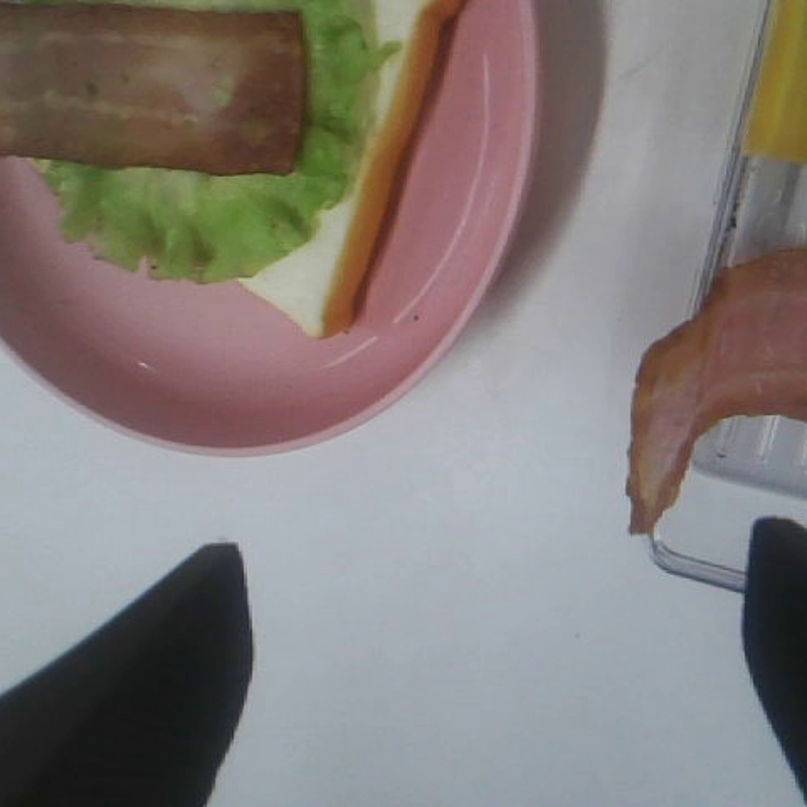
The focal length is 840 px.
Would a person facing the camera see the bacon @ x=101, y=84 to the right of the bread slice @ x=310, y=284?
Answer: Yes
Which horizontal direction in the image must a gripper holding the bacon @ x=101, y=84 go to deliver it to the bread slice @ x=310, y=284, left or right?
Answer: Right
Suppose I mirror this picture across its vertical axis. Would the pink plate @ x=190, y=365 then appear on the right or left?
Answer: Right
